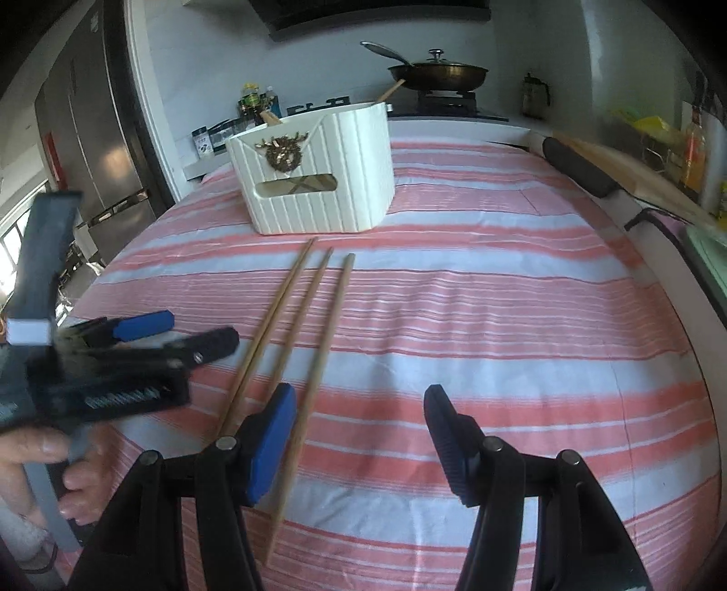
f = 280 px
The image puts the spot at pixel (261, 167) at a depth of 24.4 centimetres.
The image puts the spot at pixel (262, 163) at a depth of 24.0 centimetres.
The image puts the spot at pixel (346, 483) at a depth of 11.9 centimetres.
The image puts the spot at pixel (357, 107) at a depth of 27.4 centimetres.
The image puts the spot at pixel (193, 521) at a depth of 10.2 centimetres.
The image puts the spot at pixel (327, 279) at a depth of 23.1 centimetres.
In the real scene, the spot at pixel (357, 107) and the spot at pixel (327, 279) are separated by 23.1 centimetres, point to point.
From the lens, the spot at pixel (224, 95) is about 78.6 centimetres away.
